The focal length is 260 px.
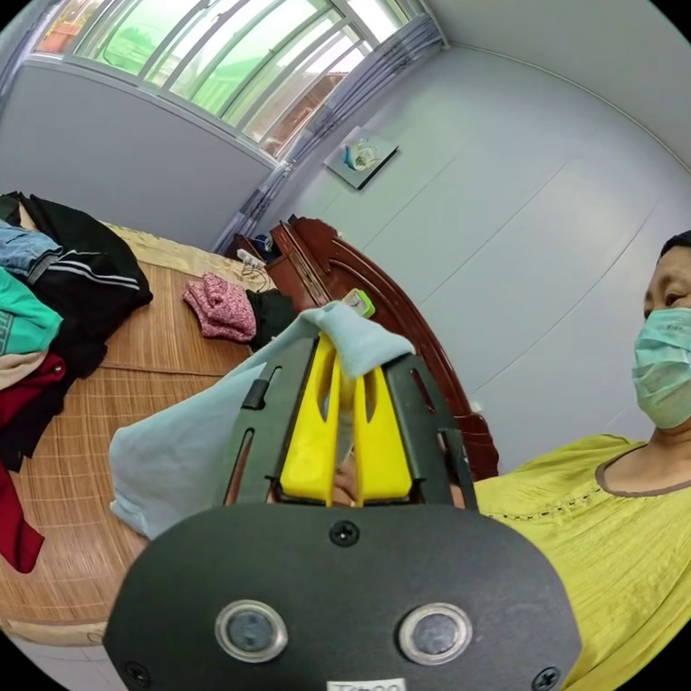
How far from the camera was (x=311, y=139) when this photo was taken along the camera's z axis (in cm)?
209.4

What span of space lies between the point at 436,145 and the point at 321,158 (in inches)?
50.60

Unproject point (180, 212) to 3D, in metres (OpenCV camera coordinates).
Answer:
(-1.577, -1.255, 1.924)

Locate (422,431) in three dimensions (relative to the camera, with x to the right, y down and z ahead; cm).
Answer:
(2.4, 2.7, 7.7)

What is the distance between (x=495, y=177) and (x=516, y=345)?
1.140m

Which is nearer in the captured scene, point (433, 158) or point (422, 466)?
point (422, 466)

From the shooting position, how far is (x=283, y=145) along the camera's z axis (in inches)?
84.89

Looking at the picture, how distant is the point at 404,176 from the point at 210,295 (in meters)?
1.722

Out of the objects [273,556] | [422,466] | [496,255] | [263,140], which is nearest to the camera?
[273,556]

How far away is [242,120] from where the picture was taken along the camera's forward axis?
63.97 inches

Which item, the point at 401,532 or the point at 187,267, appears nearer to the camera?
the point at 401,532

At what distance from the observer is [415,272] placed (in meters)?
1.653

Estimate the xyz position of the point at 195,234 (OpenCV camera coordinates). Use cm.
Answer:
(-157.0, -114.8, 222.8)

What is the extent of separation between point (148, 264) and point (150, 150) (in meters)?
1.236

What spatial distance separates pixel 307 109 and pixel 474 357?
2782 mm

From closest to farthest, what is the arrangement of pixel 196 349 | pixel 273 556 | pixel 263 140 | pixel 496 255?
pixel 273 556 < pixel 196 349 < pixel 496 255 < pixel 263 140

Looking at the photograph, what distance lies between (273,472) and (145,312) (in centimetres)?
114.5

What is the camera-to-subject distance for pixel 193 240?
7.447 ft

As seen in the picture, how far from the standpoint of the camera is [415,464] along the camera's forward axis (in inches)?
2.70

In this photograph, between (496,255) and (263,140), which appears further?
(263,140)

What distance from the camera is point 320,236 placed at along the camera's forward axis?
6.811ft

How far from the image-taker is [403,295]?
1.515m

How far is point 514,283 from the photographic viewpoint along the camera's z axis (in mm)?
1270
